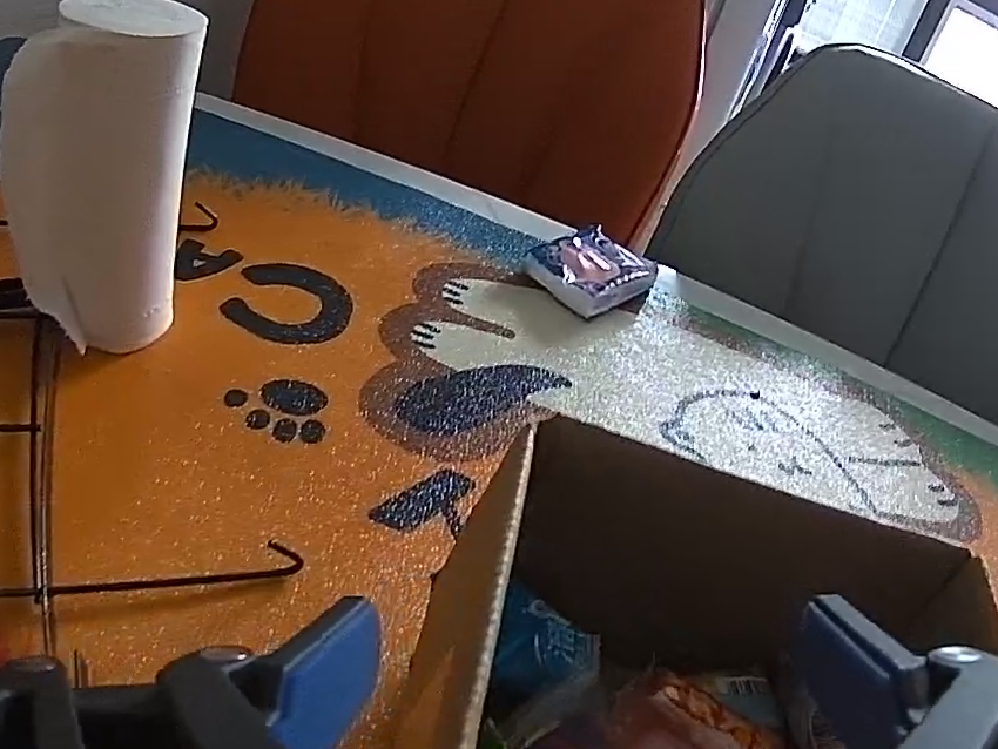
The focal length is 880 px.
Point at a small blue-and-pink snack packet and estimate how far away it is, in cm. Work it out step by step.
Location: (591, 270)
Endpoints: (542, 243), (635, 302)
Apparent span = √((635 - 542)² + (302 - 243)²) = 110 px
True span ≈ 6.4 cm
Distance from the camera = focal length · true span / apparent span = 880 · 6.4 / 110 = 51.2 cm
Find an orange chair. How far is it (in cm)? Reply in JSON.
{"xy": [485, 15], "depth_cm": 82.6}
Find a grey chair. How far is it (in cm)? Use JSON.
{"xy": [934, 229], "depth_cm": 71.3}
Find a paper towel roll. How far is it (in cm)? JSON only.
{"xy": [103, 168], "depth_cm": 28.1}
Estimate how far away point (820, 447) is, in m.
0.469
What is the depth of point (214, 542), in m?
0.290
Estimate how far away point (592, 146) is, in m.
0.828
